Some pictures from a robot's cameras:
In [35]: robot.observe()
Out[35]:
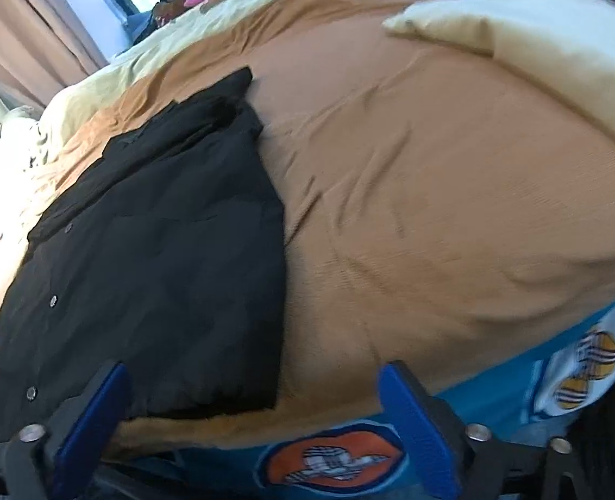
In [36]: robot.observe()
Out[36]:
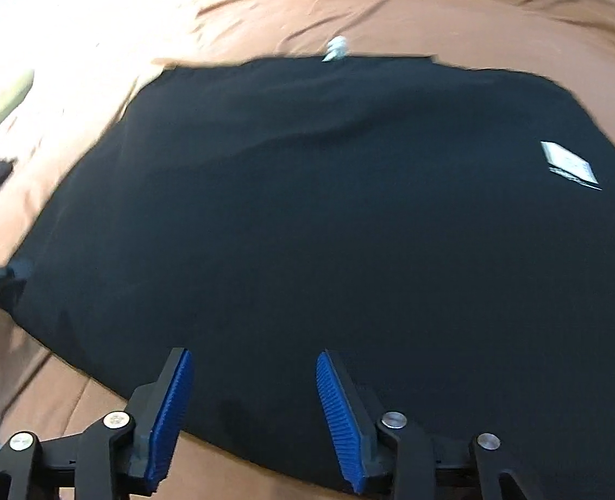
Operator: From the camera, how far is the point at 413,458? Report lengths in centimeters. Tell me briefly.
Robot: The scene depth at the point at 413,458 is 6.3 centimeters.
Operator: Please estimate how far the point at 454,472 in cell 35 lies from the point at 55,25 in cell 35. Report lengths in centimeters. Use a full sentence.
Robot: The distance separating the point at 454,472 in cell 35 and the point at 55,25 in cell 35 is roughly 201.5 centimeters.
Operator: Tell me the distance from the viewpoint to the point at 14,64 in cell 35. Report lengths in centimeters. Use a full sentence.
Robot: By my estimate, the point at 14,64 in cell 35 is 112.6 centimeters from the camera.
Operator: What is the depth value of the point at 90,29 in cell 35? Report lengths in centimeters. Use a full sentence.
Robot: The scene depth at the point at 90,29 in cell 35 is 121.8 centimeters.
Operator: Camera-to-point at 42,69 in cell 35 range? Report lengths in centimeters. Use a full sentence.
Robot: The distance from the camera to the point at 42,69 in cell 35 is 122.3 centimeters.
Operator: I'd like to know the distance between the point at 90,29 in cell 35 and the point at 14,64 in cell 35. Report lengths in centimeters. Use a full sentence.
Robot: The actual distance between the point at 90,29 in cell 35 and the point at 14,64 in cell 35 is close to 49.0 centimeters.
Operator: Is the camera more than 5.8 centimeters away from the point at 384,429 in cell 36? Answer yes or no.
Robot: Yes.
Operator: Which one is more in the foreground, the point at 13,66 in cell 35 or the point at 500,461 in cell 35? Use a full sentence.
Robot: Of the point at 13,66 in cell 35 and the point at 500,461 in cell 35, the one in front from the camera's view is the point at 500,461 in cell 35.
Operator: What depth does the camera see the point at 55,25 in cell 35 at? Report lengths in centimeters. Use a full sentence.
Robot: The distance between the camera and the point at 55,25 in cell 35 comes out to 108.9 centimeters.
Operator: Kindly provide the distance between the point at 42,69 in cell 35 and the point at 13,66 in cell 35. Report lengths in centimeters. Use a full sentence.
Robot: The real-world distance between the point at 42,69 in cell 35 and the point at 13,66 in cell 35 is approximately 20.1 centimeters.
